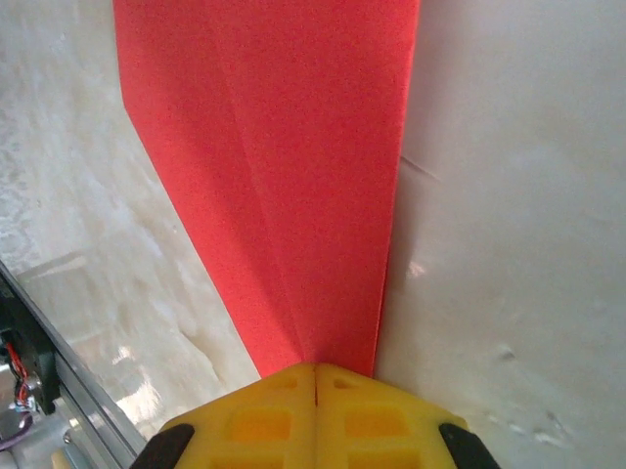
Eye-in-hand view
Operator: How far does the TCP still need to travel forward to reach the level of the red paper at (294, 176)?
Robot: About 1.2 cm along the axis.
